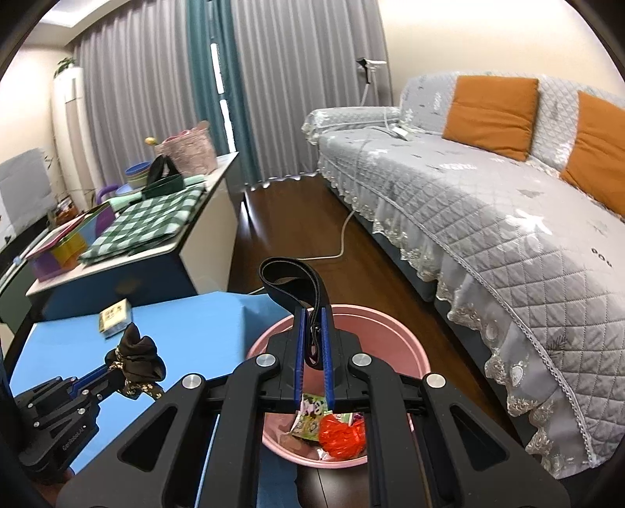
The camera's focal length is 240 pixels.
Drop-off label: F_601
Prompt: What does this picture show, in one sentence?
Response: A robot gripper holds a black strap in a living room with a quilted sofa, orange cushions, long curtains and a cluttered counter.

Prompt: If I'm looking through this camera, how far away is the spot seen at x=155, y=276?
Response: Approximately 34.3 centimetres.

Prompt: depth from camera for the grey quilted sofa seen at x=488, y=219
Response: Around 32.9 centimetres.

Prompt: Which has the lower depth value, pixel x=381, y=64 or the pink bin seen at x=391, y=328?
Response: That's the pink bin seen at x=391, y=328.

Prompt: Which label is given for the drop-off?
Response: F_601

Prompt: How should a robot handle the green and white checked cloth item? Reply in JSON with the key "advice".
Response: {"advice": "Grip a fold of the soft fabric gently and lift it slowly so it doesn't drag nearby things along."}

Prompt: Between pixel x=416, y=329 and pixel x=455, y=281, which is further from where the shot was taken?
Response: The more distant is pixel x=416, y=329.

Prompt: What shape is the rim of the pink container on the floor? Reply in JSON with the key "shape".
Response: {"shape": "round"}

